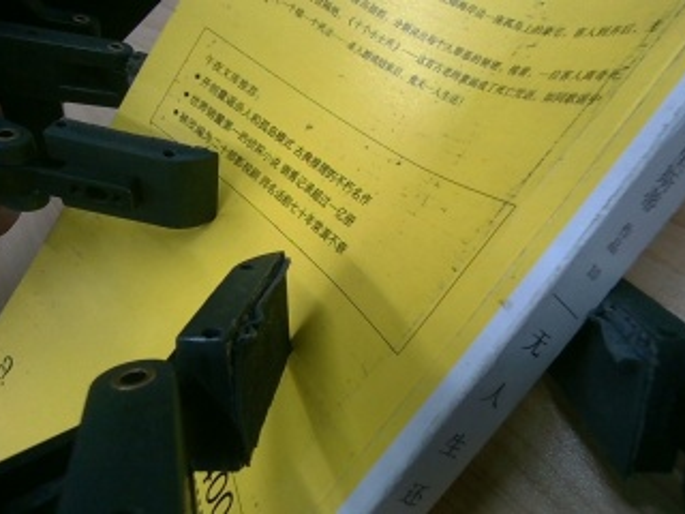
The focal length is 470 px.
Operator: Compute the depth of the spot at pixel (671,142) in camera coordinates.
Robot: 62 mm.
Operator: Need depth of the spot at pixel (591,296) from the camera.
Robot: About 69 mm from the camera.
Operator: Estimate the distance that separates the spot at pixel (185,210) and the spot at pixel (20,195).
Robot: Roughly 40 mm in a straight line.
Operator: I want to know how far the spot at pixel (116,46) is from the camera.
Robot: 161 mm or so.
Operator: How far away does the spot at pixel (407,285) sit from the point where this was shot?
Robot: Estimated at 86 mm.
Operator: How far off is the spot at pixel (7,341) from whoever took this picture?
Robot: The spot at pixel (7,341) sits about 176 mm away.
